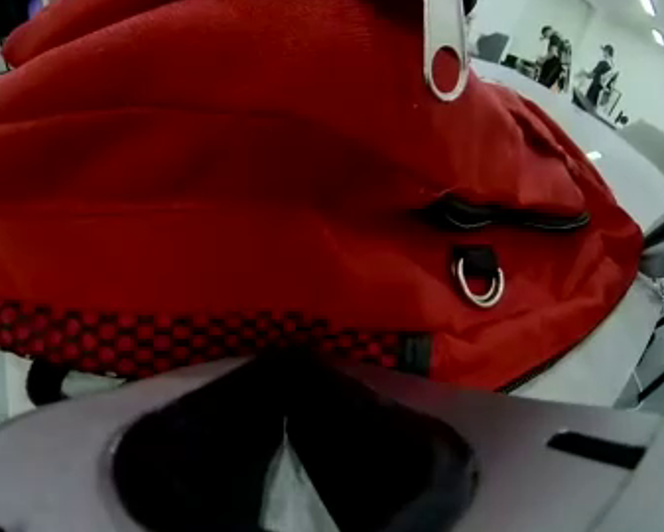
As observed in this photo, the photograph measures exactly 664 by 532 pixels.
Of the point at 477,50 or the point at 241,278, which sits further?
the point at 477,50

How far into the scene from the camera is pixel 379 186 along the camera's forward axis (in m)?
0.099

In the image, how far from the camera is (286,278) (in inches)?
3.95

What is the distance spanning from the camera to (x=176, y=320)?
0.091 metres

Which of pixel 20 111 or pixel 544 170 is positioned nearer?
pixel 20 111

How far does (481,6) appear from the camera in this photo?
2.965 metres

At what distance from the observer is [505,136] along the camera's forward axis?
4.25 inches

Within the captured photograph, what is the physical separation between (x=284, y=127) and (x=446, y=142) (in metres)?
0.055

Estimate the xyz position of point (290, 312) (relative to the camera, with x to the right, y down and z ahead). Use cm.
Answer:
(-1.4, 1.6, 10.2)

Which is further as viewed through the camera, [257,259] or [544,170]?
[544,170]

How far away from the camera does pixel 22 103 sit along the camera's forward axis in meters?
0.059

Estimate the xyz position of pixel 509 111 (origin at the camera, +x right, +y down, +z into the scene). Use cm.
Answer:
(8.5, -6.8, 12.0)

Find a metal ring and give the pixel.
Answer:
(479, 282)

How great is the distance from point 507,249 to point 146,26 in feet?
0.619

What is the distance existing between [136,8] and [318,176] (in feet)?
0.299

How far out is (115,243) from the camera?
0.084 metres

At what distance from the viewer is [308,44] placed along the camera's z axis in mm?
77

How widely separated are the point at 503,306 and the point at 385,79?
11.7 centimetres

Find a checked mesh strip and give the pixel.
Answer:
[142,332]
